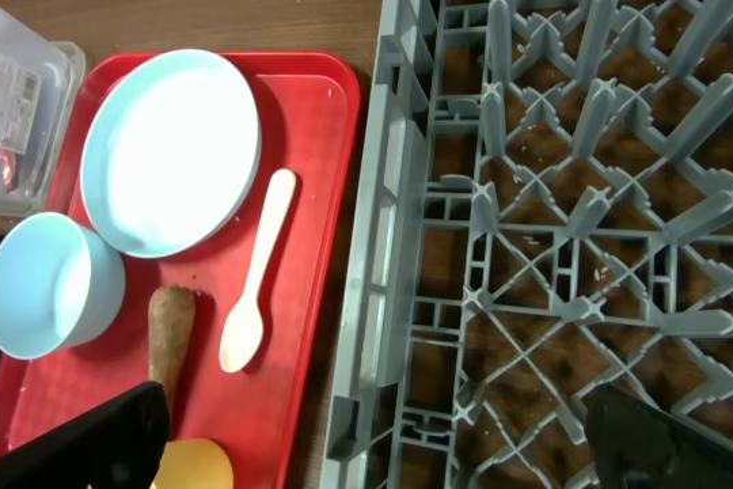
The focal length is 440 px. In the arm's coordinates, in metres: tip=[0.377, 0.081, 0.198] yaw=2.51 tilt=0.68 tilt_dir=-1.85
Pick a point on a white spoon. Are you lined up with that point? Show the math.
White spoon: pixel (243, 323)
Spot straight below the gripper: (460, 359)
Offset right in the picture ≈ -0.162 m
Offset up in the picture ≈ 0.023 m
Picture right, in the arm's axes = (cos(yaw), sin(yaw)) = (cos(2.51), sin(2.51)) = (-0.807, 0.590)
Picture up, in the arm's axes = (-sin(yaw), cos(yaw)) = (-0.590, -0.807)
Move = offset right · picture right + offset up · picture up = -0.162 · (-0.807, 0.590) + 0.023 · (-0.590, -0.807) = (0.117, -0.114) m
Goal = tip + move = (0.377, 0.081) + (0.117, -0.114) = (0.494, -0.033) m
Length of the move = √(0.117² + (-0.114)²) = 0.163 m
Lined up (within 0.02 m)? 0.163 ≥ 0.02, so no
